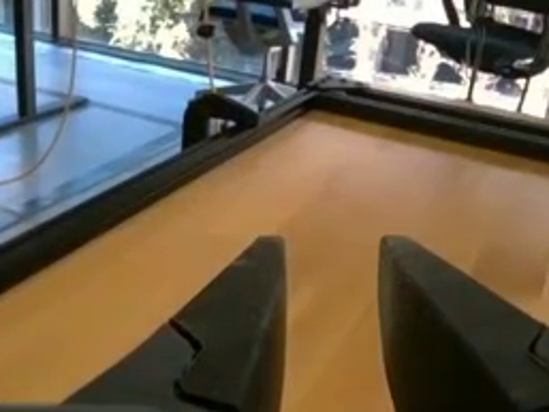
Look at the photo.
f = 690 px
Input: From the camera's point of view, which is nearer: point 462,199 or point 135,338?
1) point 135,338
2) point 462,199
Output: 1
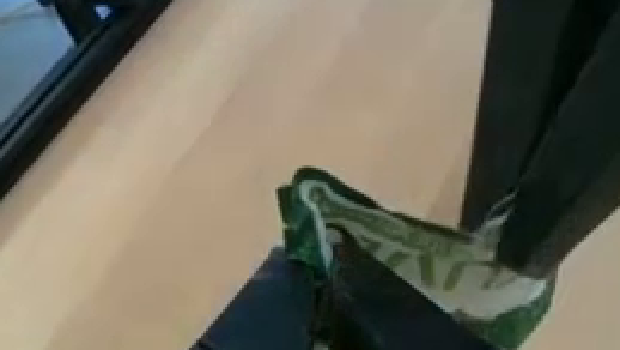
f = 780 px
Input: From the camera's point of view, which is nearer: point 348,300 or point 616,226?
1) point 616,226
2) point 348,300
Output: 2
